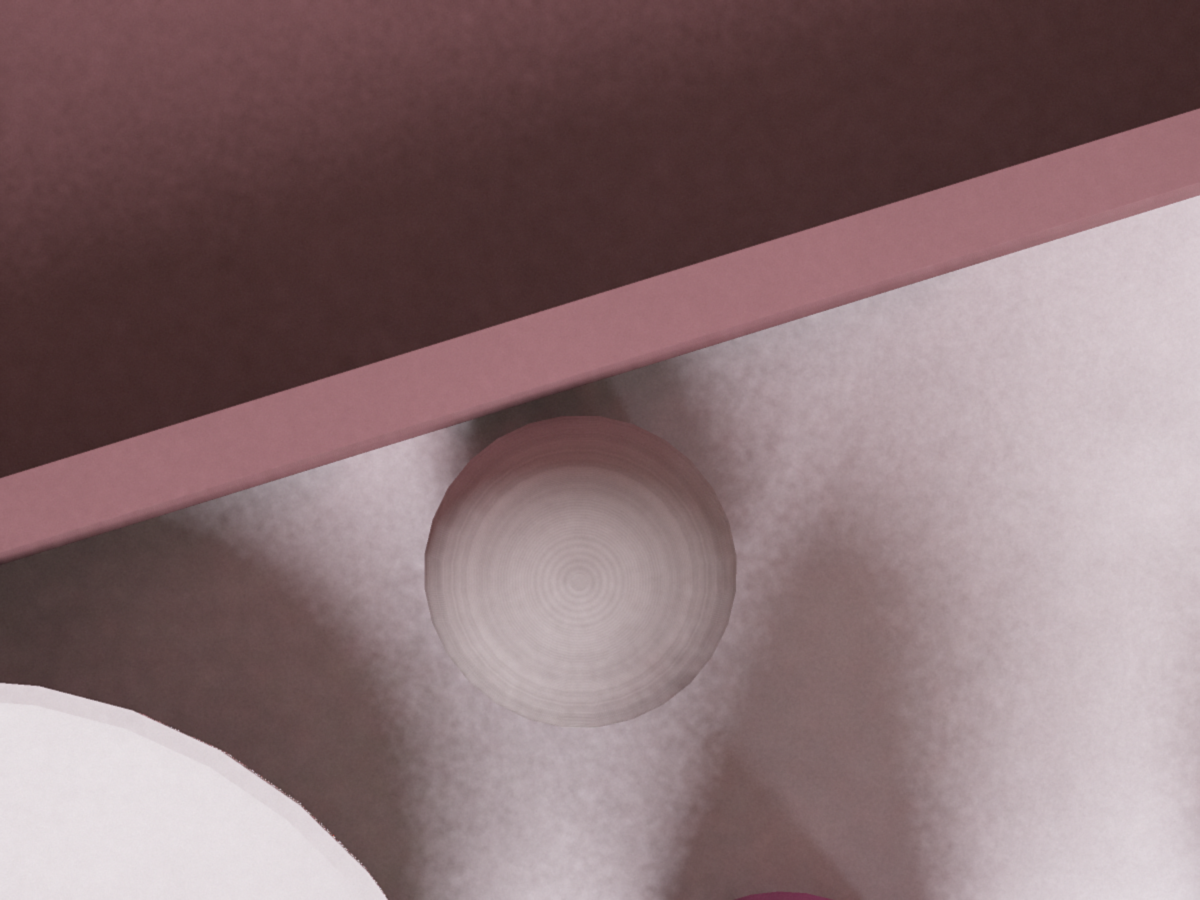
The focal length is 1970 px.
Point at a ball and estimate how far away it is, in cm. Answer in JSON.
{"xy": [580, 571], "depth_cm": 30.9}
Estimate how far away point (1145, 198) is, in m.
0.287
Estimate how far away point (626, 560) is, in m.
0.310
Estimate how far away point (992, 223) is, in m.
0.287
